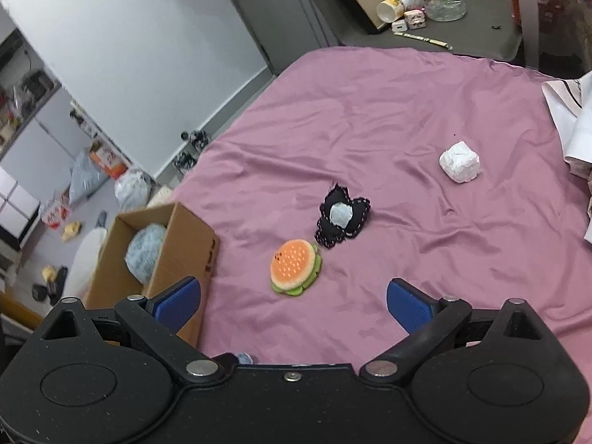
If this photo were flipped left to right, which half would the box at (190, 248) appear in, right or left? right
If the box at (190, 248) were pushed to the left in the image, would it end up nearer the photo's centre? no
